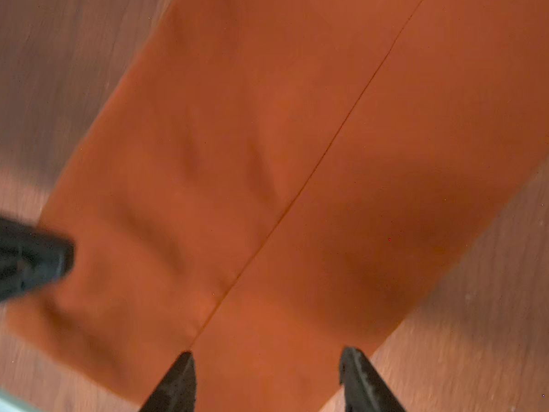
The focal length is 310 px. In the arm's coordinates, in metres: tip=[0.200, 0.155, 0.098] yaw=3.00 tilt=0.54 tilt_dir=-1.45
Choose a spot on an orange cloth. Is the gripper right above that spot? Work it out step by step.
Orange cloth: pixel (357, 81)
Going straight down, the gripper lands at: (303, 299)
Gap right in the picture ≈ 0.032 m
Gap up in the picture ≈ 0.120 m
Picture right, in the arm's axes = (cos(yaw), sin(yaw)) = (cos(3.00), sin(3.00)) = (-0.990, 0.141)
Picture up, in the arm's axes = (-sin(yaw), cos(yaw)) = (-0.141, -0.990)
Move = gap right · picture right + gap up · picture up = 0.032 · (-0.990, 0.141) + 0.120 · (-0.141, -0.990) = (-0.049, -0.114) m
Target = tip + move = (0.200, 0.155) + (-0.049, -0.114) = (0.151, 0.041) m
Distance to move = √((-0.049)² + (-0.114)²) = 0.124 m
Lined up (within 0.02 m)? 0.124 ≥ 0.02, so no
